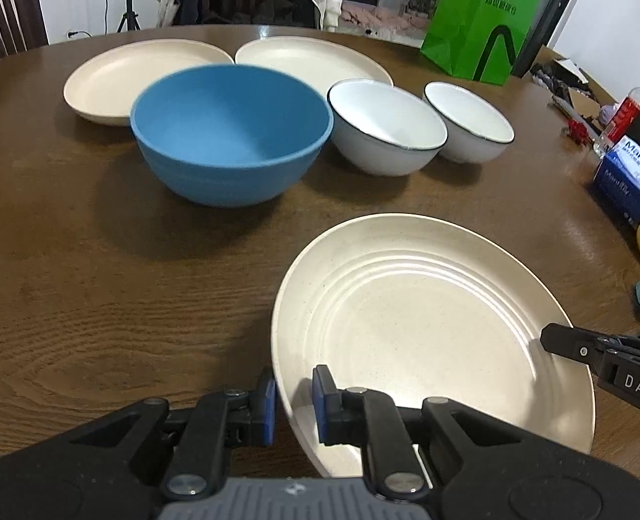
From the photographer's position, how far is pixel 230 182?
8.77 inches

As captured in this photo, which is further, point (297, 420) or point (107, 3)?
point (107, 3)

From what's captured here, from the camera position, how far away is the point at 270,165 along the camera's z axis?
0.218 metres

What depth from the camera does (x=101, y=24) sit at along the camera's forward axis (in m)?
1.172

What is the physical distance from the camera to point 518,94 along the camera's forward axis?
65.5 centimetres

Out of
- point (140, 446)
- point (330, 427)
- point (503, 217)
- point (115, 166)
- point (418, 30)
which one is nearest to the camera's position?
point (140, 446)

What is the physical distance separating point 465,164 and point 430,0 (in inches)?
149.77

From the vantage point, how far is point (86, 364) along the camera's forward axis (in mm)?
188

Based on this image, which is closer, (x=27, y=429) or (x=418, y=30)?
(x=27, y=429)

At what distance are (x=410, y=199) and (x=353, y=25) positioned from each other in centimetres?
291.8

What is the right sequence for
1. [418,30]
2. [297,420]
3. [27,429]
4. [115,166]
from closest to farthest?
[297,420] < [27,429] < [115,166] < [418,30]

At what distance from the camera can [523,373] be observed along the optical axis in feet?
0.662

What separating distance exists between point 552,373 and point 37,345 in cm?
33.2

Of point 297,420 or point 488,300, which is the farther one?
point 488,300

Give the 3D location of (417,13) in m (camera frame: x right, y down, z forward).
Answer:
(1.023, -2.520, 3.102)

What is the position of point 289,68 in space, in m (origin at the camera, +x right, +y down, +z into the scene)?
(-0.036, -0.251, 0.441)

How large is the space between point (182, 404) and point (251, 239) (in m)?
0.130

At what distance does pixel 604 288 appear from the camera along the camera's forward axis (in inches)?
13.86

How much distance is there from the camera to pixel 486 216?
14.05 inches

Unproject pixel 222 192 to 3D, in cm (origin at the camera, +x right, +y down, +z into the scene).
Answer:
(-6.2, -4.4, 23.2)

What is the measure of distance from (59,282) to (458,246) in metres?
0.272

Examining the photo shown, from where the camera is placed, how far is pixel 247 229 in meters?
0.276

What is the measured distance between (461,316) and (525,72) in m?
2.865
